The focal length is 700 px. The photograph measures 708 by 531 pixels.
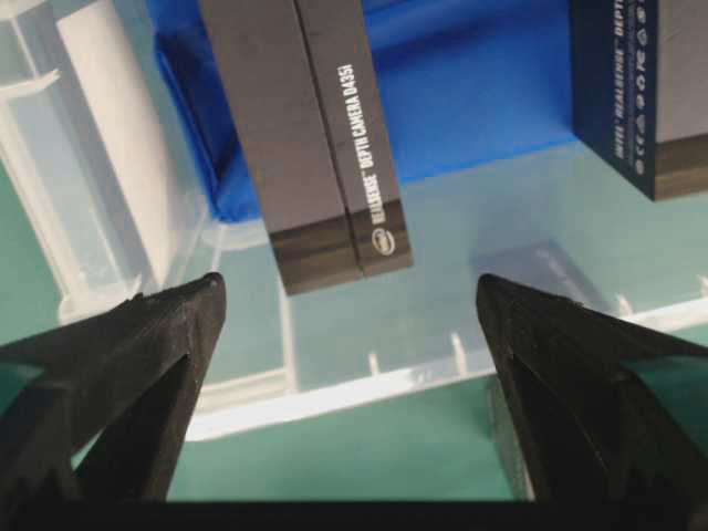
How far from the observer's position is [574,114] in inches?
13.67

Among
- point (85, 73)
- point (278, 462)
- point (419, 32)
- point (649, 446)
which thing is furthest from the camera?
point (278, 462)

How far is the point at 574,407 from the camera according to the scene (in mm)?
111

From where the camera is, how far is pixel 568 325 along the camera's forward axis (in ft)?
0.40

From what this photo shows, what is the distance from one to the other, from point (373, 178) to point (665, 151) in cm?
11.4

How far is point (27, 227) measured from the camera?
0.38 meters

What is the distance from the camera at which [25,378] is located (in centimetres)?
9.6

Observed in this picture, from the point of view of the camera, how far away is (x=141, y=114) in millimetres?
269

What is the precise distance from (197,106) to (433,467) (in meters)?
0.30

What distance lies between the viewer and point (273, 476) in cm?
47.8

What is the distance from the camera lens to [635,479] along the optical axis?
0.302 feet

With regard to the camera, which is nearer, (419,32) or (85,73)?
(85,73)

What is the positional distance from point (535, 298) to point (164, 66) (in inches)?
8.52

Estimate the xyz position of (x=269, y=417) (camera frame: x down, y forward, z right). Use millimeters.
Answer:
(55, 248, -26)

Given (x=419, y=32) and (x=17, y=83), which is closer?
(x=17, y=83)

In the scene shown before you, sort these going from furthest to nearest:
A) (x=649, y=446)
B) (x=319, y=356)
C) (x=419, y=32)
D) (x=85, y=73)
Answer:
(x=419, y=32) > (x=319, y=356) > (x=85, y=73) > (x=649, y=446)

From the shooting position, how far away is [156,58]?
29.7 centimetres

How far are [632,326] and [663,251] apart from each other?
0.17 m

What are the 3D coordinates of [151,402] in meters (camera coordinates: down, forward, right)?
(0.027, 0.136, -0.037)

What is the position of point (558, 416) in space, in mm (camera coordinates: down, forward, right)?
(30, 133, 41)

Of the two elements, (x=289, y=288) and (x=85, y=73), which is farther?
(x=289, y=288)

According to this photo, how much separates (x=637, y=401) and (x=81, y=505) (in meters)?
0.07

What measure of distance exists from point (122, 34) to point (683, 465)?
0.25 meters
